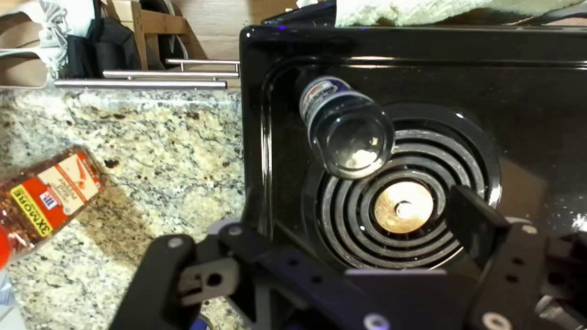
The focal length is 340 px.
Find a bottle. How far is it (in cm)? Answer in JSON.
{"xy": [349, 124], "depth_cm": 17.3}
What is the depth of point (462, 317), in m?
0.080
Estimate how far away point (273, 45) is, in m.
0.258
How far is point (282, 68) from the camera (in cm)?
26.5
